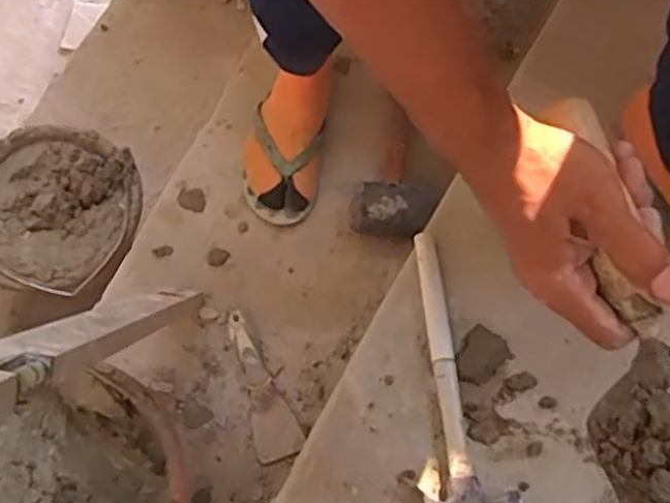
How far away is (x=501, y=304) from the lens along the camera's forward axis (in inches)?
28.13

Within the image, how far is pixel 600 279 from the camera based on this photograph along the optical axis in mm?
400

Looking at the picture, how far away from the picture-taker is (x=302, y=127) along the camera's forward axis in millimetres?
918

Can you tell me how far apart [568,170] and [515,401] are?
34.8cm

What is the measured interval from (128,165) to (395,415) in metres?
0.53

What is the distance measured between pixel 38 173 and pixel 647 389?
853 millimetres

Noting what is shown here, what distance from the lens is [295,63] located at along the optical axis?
0.92 metres

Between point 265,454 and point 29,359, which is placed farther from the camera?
point 265,454

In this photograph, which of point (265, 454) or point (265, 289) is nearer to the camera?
point (265, 454)

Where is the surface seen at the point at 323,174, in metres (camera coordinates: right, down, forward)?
(-0.018, -0.104, 0.957)

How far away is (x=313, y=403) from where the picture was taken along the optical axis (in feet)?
2.70

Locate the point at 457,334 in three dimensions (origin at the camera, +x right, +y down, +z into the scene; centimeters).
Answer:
(12.0, 8.3, 69.7)

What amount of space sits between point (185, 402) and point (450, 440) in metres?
0.34

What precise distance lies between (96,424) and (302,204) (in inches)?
15.17

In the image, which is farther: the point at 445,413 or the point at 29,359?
the point at 445,413

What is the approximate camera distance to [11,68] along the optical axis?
1382 mm

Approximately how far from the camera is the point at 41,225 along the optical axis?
943mm

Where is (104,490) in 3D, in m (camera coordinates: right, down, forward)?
(-0.246, 0.254, 0.718)

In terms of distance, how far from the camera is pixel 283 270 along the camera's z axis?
2.969 feet

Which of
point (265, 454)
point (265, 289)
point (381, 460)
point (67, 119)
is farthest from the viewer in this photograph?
point (67, 119)

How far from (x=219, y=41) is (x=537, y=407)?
85.9cm

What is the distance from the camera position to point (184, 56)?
122.1 cm

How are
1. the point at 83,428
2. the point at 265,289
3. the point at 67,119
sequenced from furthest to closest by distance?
the point at 67,119 → the point at 265,289 → the point at 83,428
